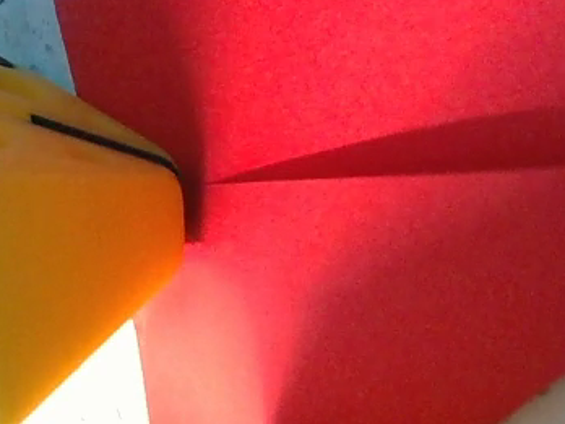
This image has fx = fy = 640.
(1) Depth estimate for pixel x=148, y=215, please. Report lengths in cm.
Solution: Roughly 8.0 centimeters.
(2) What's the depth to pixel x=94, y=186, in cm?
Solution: Roughly 7.1 centimeters.
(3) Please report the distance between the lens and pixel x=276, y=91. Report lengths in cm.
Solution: Roughly 7.6 centimeters.
